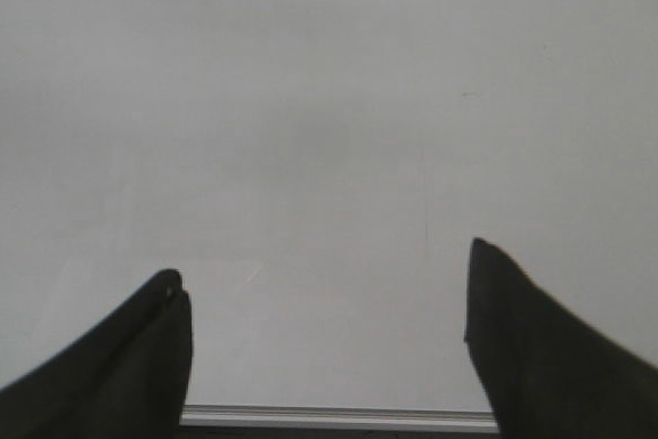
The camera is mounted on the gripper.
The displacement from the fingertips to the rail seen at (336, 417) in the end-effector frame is 0.7 centimeters to the right, 26.4 centimeters down and 22.9 centimeters forward.
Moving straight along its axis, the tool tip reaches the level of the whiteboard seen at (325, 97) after 24.7 centimeters.
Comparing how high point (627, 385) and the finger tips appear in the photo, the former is lower.
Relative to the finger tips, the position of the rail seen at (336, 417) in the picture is lower.
